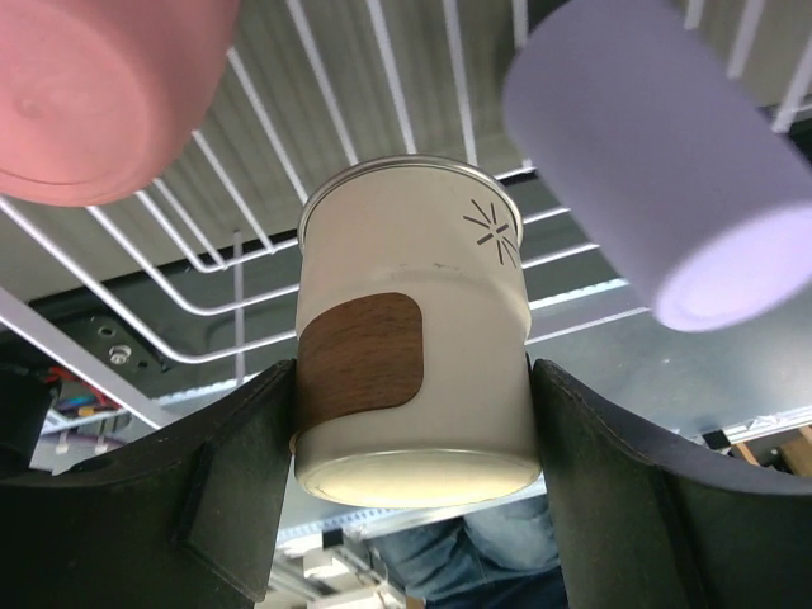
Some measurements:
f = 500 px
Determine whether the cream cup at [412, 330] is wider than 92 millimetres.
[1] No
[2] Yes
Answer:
1
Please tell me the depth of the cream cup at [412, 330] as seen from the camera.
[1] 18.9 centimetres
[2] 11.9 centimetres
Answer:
2
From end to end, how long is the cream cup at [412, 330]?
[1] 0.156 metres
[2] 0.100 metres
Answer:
2
